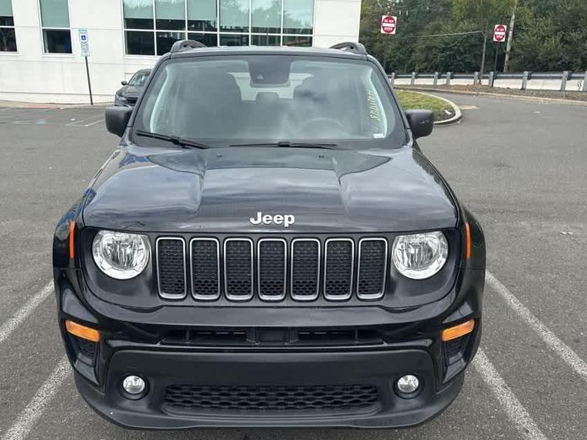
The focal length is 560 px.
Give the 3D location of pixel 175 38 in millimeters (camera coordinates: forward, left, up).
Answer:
(23343, 4919, 7536)

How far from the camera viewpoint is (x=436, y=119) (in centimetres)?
1675

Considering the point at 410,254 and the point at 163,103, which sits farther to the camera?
the point at 163,103

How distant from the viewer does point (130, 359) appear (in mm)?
2189

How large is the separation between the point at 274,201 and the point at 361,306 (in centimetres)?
56

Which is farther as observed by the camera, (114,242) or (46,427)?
(46,427)

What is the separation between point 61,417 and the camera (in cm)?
292

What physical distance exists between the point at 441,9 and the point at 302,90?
255 feet

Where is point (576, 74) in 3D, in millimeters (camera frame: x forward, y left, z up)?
(35866, -17582, 9021)

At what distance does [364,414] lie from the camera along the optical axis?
232cm

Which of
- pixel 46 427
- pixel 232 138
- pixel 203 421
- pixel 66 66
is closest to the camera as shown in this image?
pixel 203 421

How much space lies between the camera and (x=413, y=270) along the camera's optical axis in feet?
7.76

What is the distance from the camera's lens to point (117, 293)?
227 centimetres

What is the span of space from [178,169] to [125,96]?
30.8 feet

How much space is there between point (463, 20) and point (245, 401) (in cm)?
5932

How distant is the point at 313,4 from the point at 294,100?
2083 cm

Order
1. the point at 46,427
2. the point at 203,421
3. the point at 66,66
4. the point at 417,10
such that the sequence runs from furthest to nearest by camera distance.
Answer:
the point at 417,10 > the point at 66,66 > the point at 46,427 > the point at 203,421

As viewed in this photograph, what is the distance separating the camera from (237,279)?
2.26 metres

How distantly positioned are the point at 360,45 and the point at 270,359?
3.24m

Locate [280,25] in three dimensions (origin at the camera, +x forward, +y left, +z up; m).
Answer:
(23.01, 0.54, 7.90)

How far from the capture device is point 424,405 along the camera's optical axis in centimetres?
237

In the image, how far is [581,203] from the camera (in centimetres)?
775

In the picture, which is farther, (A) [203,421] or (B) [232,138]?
(B) [232,138]
